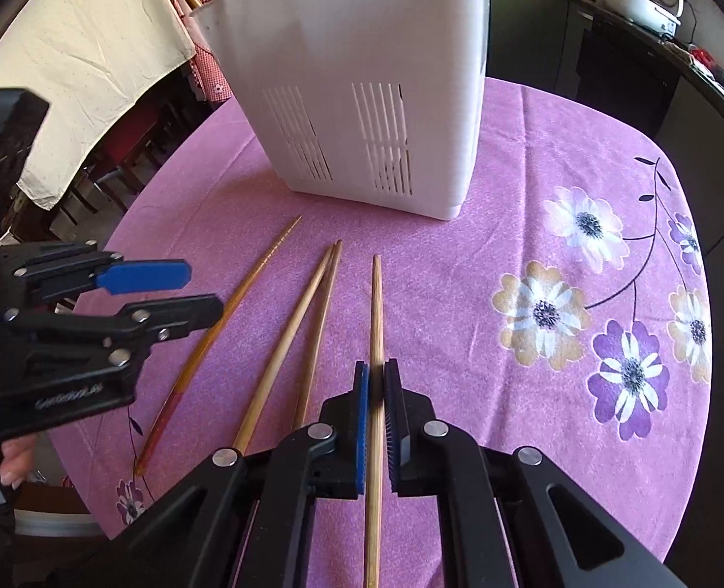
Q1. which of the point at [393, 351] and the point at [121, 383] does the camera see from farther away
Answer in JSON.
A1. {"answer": "point at [393, 351]"}

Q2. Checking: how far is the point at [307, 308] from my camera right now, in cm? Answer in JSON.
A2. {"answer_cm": 17.8}

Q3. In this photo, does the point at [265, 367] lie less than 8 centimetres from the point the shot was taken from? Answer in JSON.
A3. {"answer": false}

